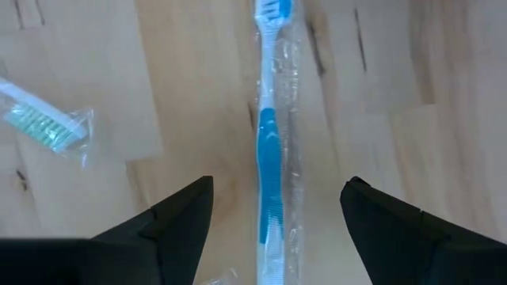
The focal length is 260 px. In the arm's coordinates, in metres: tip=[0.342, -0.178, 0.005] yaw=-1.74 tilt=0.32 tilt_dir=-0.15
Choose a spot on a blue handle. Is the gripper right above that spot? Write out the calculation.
Blue handle: at (268, 137)
Going straight down, the gripper lands at: (276, 183)
Gap right in the picture: about -0.004 m
Gap up in the picture: about 0.022 m
Picture right, in the arm's axes = (cos(yaw), sin(yaw)) = (cos(-1.74), sin(-1.74)) = (-0.168, -0.986)
Picture up, in the arm's axes = (-sin(yaw), cos(yaw)) = (0.986, -0.168)
Move = gap right * picture right + gap up * picture up = -0.004 * (-0.168, -0.986) + 0.022 * (0.986, -0.168) = (0.022, 0.000) m
Target = tip + move = (0.342, -0.178) + (0.022, 0.000) = (0.364, -0.178) m
Length of the move = sqrt(0.022^2 + 0.000^2) = 0.022 m
Lined up (within 0.02 m)? 0.022 >= 0.02, so no
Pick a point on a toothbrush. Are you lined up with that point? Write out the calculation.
Toothbrush: at (34, 117)
Going straight down, the gripper lands at: (276, 183)
Gap right in the picture: about -0.112 m
Gap up in the picture: about 0.031 m
Picture right, in the arm's axes = (cos(yaw), sin(yaw)) = (cos(-1.74), sin(-1.74)) = (-0.168, -0.986)
Picture up, in the arm's axes = (-sin(yaw), cos(yaw)) = (0.986, -0.168)
Move = gap right * picture right + gap up * picture up = -0.112 * (-0.168, -0.986) + 0.031 * (0.986, -0.168) = (0.049, 0.105) m
Target = tip + move = (0.342, -0.178) + (0.049, 0.105) = (0.391, -0.073) m
Length of the move = sqrt(0.049^2 + 0.105^2) = 0.116 m
Lined up (within 0.02 m)? 0.116 >= 0.02, so no
